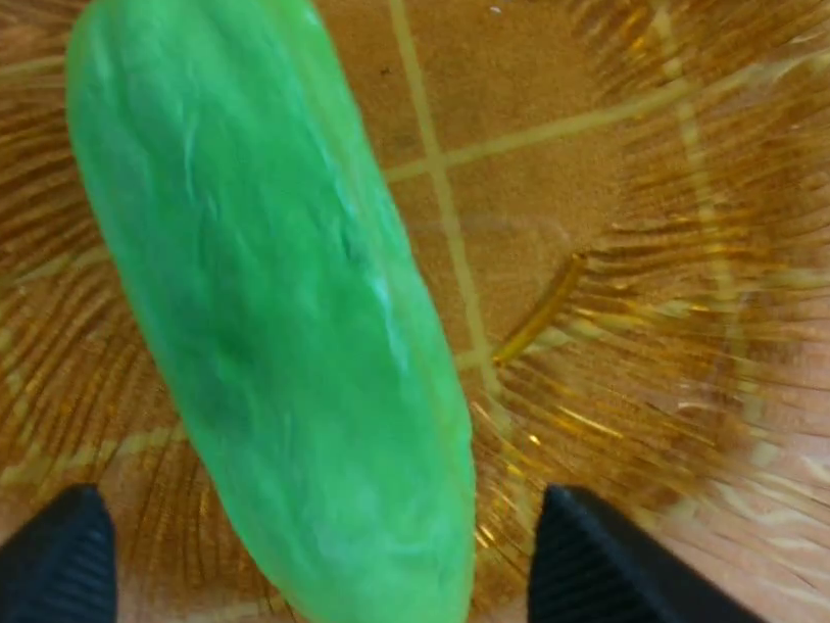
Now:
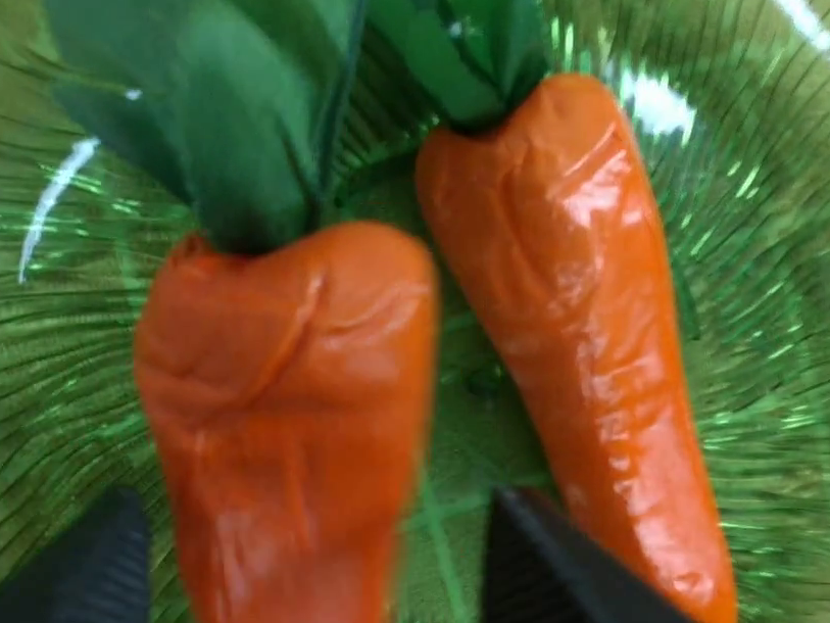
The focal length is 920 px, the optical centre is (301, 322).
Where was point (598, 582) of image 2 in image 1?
on the gripper
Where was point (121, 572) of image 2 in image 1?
on the gripper
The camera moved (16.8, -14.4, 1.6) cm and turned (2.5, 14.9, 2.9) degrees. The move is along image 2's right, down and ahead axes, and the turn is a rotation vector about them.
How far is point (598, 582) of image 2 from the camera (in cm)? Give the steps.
In image 1: it moves with the camera, so can't triangulate
Depth ≈ 8.9 cm
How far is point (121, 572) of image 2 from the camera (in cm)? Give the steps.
In image 1: it moves with the camera, so can't triangulate
Depth ≈ 9.8 cm
